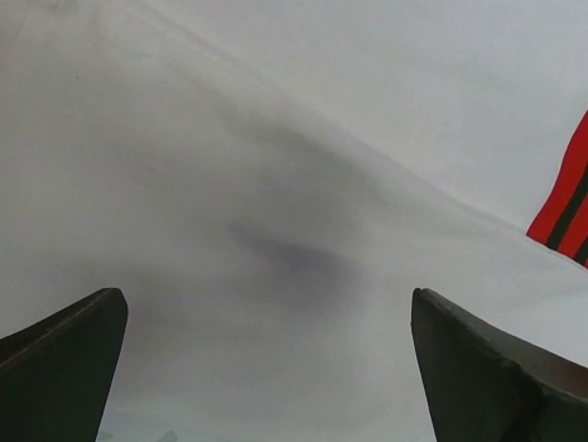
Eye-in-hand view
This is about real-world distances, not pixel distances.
[request] Distance from point (x=471, y=385) to point (x=524, y=297)?
[reply] ~12.2 cm.
[request] Using depth, how far is point (x=329, y=437) from point (x=282, y=359)?
[reply] ~4.2 cm.
[request] Compute the depth of point (x=341, y=351) in camera coordinates.
[reply] ~19.2 cm.
[request] What's the range from the camera to point (x=471, y=385)?
[reply] ~10.0 cm.
[request] Estimate the distance between the camera and point (x=411, y=284).
[reply] ~19.2 cm.
[request] What depth would a depth sensor at the camera report for point (x=329, y=437)?
[reply] ~19.9 cm.
[request] Check: point (x=282, y=359) nearer than 31 cm to camera?
[reply] Yes.
[request] Work out how far point (x=524, y=297) is from the camera's viewpoint.
[reply] ~20.6 cm.
